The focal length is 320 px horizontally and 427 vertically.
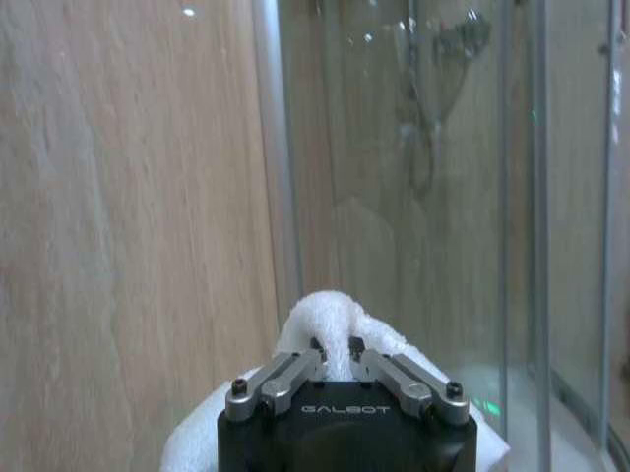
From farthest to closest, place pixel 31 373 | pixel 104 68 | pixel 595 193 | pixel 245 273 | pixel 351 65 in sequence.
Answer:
pixel 595 193 > pixel 351 65 > pixel 245 273 > pixel 104 68 > pixel 31 373

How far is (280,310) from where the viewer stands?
54.2 cm

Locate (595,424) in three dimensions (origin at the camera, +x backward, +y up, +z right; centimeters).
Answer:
(-94.3, -42.4, 82.3)

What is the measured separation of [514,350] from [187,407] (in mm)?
549

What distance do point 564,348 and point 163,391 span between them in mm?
1252

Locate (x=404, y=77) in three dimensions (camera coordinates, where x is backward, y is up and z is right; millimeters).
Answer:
(-531, 200, 140)

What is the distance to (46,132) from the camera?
6.51 inches

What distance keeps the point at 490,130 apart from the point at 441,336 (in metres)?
0.282

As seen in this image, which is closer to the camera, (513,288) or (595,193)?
(513,288)

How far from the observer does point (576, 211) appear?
0.956 meters

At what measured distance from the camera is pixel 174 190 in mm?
272

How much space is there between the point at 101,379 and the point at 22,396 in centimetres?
4.4

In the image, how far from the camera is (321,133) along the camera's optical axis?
547mm

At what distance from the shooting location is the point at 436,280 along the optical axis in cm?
56.5

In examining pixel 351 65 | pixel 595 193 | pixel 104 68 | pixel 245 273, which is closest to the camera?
pixel 104 68

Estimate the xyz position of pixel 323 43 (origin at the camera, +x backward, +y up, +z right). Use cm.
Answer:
(-53.2, 24.2, 0.6)

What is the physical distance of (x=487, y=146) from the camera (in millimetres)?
534

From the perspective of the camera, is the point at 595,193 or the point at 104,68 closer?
the point at 104,68

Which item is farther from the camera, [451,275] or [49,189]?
[451,275]

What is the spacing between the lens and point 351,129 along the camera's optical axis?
1.768 feet

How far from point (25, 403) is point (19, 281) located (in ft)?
0.143

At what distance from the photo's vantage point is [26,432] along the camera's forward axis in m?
0.149

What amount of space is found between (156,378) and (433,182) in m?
0.476
